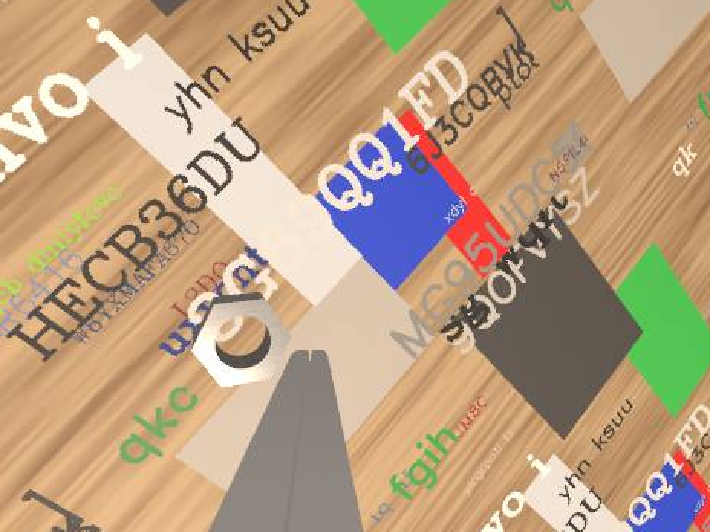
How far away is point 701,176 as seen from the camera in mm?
207

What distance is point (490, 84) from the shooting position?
6.37 inches

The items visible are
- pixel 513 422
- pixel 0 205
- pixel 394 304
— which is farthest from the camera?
pixel 513 422

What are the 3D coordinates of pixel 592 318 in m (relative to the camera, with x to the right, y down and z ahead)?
(0.110, 0.024, 0.192)

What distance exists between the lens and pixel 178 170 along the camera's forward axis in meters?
0.128

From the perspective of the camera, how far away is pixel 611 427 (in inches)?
8.01

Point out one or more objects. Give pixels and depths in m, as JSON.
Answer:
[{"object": "nut", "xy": [251, 361], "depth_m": 0.133}]

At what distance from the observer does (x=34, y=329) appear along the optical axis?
4.72 inches

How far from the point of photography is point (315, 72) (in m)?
0.139

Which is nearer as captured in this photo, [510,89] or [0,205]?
[0,205]

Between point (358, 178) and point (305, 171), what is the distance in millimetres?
19

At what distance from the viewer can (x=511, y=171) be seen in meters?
0.169

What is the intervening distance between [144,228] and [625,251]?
0.203 meters

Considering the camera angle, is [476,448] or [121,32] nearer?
[121,32]

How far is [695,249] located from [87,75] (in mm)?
270

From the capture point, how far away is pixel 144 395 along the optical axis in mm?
132

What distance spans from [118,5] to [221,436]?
13.6cm

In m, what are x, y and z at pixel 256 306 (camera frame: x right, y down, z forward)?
(-0.030, 0.012, 0.127)
